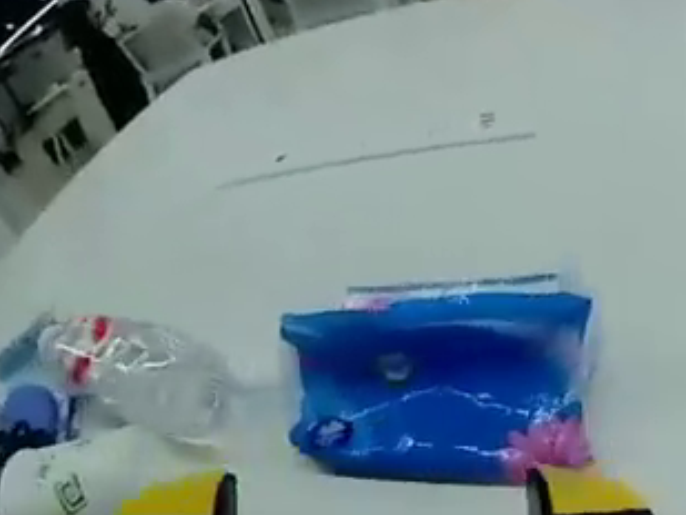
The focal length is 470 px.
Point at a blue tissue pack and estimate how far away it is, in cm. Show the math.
Pixel: (418, 385)
Opposite edges: (436, 296), (436, 480)
Apparent span = 480 − 296 = 184 px
True span ≈ 7.6 cm
Depth = focal length × true span ÷ apparent span = 470 × 7.6 ÷ 184 = 19.4 cm
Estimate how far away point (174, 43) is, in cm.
227.0
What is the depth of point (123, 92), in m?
2.826
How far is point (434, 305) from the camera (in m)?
0.190
